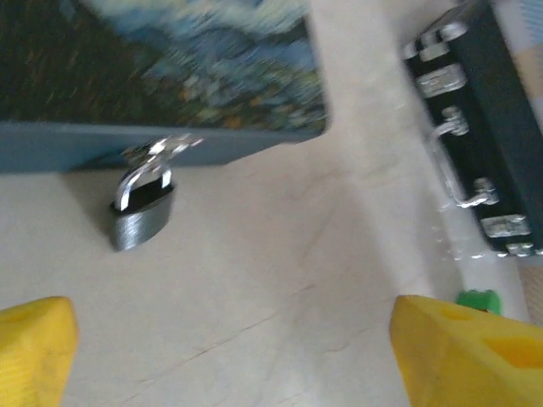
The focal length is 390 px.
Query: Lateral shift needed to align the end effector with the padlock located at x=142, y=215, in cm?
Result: left by 3.8 cm
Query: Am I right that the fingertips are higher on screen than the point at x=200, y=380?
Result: yes
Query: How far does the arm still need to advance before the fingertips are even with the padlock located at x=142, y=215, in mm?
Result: 74 mm
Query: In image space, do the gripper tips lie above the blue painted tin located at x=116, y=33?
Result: no
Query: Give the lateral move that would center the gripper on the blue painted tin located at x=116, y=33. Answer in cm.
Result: left by 3.6 cm
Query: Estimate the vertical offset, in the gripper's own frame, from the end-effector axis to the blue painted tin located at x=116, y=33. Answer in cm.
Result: up by 5.8 cm
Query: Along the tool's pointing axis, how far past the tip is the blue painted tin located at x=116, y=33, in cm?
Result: 6.2 cm
